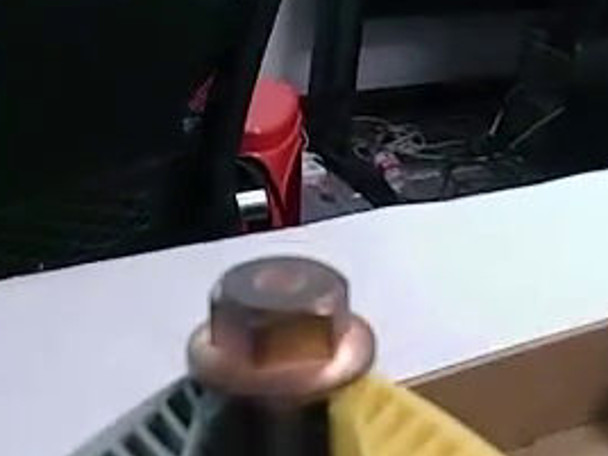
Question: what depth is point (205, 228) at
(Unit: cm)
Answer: Around 82.0 cm

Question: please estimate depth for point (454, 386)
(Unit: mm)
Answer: Around 380 mm

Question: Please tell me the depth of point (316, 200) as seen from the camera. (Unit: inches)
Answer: Around 82.4 in

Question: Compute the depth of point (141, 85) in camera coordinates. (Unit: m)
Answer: Around 0.695 m

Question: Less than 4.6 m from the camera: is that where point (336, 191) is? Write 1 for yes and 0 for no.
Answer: 1

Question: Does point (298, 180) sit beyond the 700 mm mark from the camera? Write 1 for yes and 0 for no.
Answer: 1

